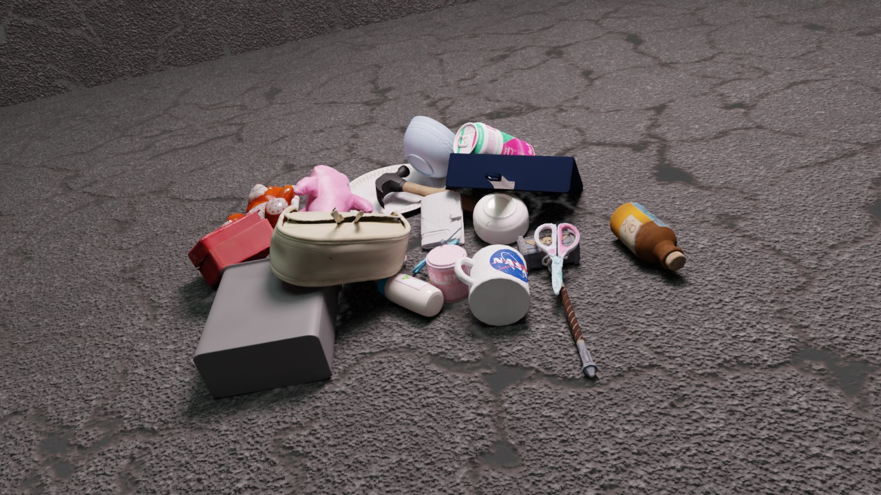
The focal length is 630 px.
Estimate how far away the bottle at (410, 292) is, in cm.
103.6
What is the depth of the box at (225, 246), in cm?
115.3
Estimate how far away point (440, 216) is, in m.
1.177
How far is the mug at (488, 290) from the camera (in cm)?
96.9
